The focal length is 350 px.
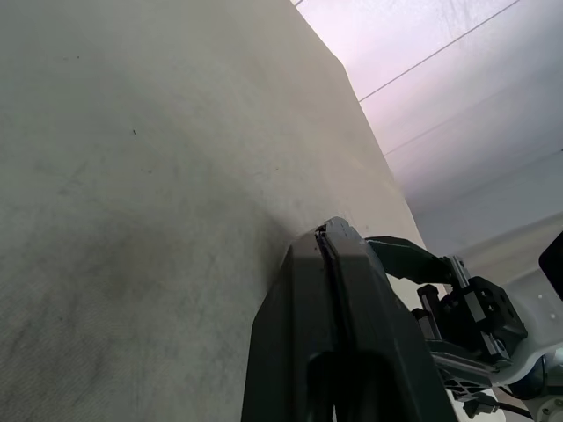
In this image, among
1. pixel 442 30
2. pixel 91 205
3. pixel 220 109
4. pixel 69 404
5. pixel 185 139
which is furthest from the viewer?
pixel 442 30

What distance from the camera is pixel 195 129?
20.8 centimetres

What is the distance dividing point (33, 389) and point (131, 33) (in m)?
0.190

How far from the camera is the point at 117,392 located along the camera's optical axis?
105mm

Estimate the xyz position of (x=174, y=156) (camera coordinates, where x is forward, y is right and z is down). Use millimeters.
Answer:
(181, -55, -30)

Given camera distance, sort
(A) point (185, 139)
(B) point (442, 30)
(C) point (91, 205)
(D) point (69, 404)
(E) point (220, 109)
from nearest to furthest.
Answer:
(D) point (69, 404) < (C) point (91, 205) < (A) point (185, 139) < (E) point (220, 109) < (B) point (442, 30)

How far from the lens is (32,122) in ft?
0.414

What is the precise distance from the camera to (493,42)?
85.6 centimetres

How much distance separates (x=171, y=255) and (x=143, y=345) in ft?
0.133

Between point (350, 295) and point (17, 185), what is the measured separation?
0.112m

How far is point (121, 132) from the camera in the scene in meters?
0.159

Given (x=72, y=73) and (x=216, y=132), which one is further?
(x=216, y=132)

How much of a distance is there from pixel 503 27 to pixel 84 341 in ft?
3.525

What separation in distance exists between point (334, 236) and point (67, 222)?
93mm

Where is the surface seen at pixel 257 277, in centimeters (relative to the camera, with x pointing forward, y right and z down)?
(19.1, -1.3, 3.5)

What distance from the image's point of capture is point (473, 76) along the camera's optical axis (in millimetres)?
909

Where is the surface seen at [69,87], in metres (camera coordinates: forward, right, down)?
(0.146, -0.090, -0.054)

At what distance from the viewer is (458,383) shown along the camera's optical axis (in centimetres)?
17.6

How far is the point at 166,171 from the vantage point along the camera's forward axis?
17.1cm

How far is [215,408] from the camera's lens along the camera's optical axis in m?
0.132

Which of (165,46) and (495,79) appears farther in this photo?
(495,79)

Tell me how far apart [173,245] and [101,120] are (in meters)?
0.064

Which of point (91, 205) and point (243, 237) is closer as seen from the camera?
point (91, 205)
